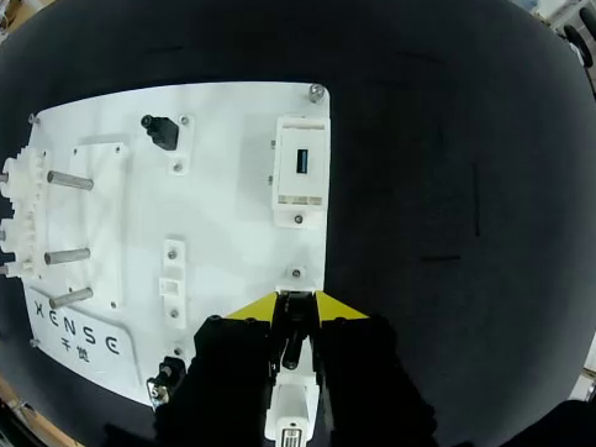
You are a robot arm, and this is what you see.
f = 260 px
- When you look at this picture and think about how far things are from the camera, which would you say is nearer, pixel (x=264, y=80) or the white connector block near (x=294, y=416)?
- The white connector block near (x=294, y=416).
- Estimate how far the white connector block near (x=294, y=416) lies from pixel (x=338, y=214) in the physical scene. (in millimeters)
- 118 mm.
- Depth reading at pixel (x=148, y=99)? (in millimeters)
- 149 mm.
